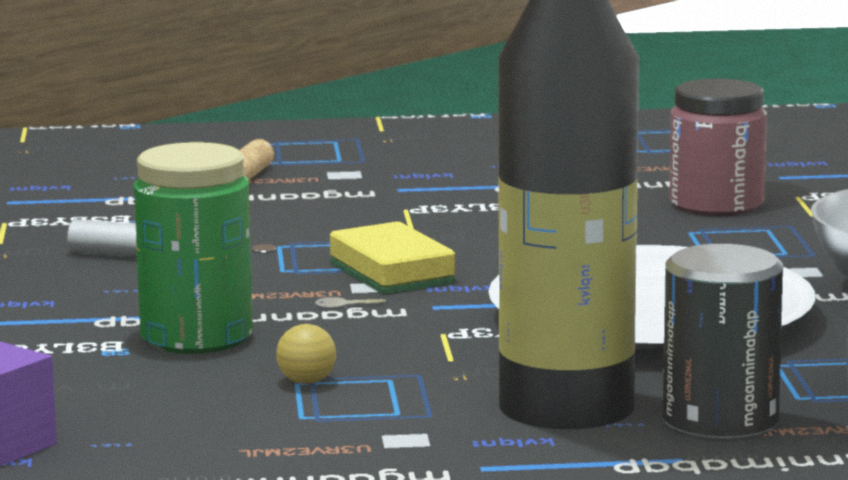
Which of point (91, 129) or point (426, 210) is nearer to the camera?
point (426, 210)

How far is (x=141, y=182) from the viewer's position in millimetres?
1875

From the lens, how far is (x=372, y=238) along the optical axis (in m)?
2.07

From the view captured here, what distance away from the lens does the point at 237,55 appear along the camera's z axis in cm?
582.8

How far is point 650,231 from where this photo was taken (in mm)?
2169

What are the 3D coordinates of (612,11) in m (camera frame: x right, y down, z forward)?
(0.117, -0.142, 1.699)

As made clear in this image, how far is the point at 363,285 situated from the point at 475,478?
0.40 meters

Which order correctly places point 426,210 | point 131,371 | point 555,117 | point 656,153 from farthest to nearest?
1. point 656,153
2. point 426,210
3. point 131,371
4. point 555,117

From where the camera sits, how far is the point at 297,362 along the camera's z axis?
1.80 m

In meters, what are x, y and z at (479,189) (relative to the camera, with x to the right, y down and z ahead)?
(0.047, -0.042, 2.295)

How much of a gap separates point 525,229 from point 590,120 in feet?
0.27

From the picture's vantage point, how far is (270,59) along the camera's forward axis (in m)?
5.90

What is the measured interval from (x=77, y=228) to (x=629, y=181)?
562 millimetres

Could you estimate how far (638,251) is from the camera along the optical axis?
2053 mm

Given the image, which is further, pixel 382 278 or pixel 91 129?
pixel 91 129

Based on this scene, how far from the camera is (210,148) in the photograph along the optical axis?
190.0 centimetres

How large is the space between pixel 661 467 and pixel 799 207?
606 millimetres
